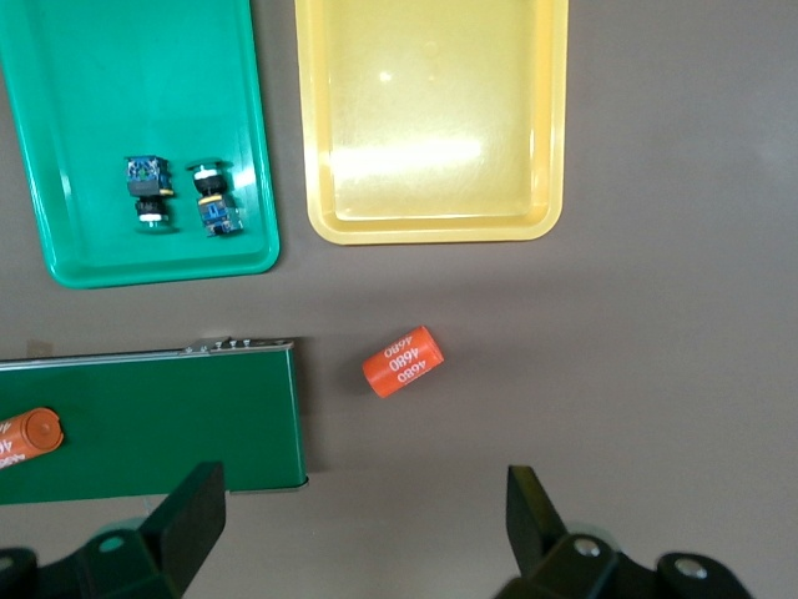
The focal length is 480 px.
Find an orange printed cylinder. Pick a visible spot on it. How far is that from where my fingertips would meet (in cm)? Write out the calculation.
Where the fingertips would meet: pixel (370, 477), depth: about 16.4 cm
Orange printed cylinder: pixel (414, 355), depth: about 51.8 cm
Ahead = object depth - fingertip depth = 51.8 - 16.4 = 35.4 cm
Right of the fingertips: about 2.4 cm
Down from the fingertips: about -0.3 cm
Total distance = sqrt(ahead^2 + right^2 + down^2) = sqrt(35.4^2 + 2.4^2 + (-0.3)^2) = 35.5 cm
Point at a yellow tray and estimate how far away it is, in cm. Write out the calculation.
Position in the image: (433, 99)
Edges: (303, 122), (562, 122)
Size in the image = 562 - 303 = 259 px
True size: about 26.5 cm
Distance from the camera = focal length * true size / size in the image = 480 * 26.5 / 259 = 49.1 cm
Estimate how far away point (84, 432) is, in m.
0.495
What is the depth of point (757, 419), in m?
0.568
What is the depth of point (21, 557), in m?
0.104
